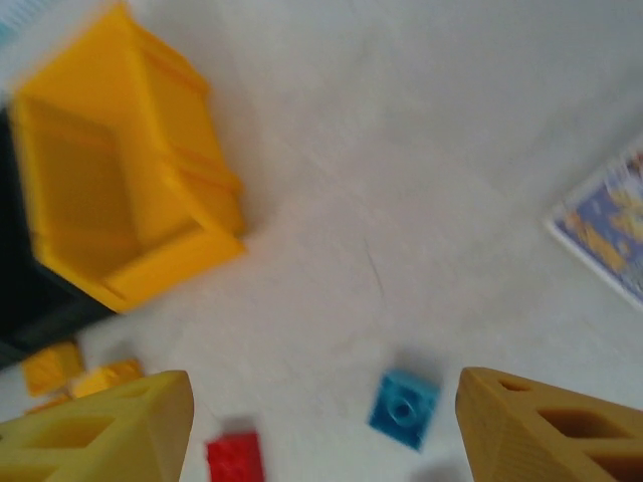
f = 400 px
[request] How far from the camera would you say the small blue brick near (x=404, y=407) is? No need to be exact.
[reply] The small blue brick near (x=404, y=407) sits about 215 mm away.
[request] How far from the camera would you say the red brick near (x=233, y=461) is? No need to be exact.
[reply] The red brick near (x=233, y=461) sits about 255 mm away.
[request] How far from the camera would you say the printed card near (x=608, y=236) is? No need to be exact.
[reply] The printed card near (x=608, y=236) sits about 184 mm away.
[request] How far from the camera would you say the spot at pixel (x=595, y=252) is? No need to be exact.
[reply] The spot at pixel (x=595, y=252) sits about 186 mm away.
[request] How far from the camera would you say the spot at pixel (x=36, y=180) is? No need to be exact.
[reply] The spot at pixel (x=36, y=180) sits about 270 mm away.
[request] How far from the camera would you say the spot at pixel (x=25, y=46) is? No need to be exact.
[reply] The spot at pixel (x=25, y=46) sits about 429 mm away.
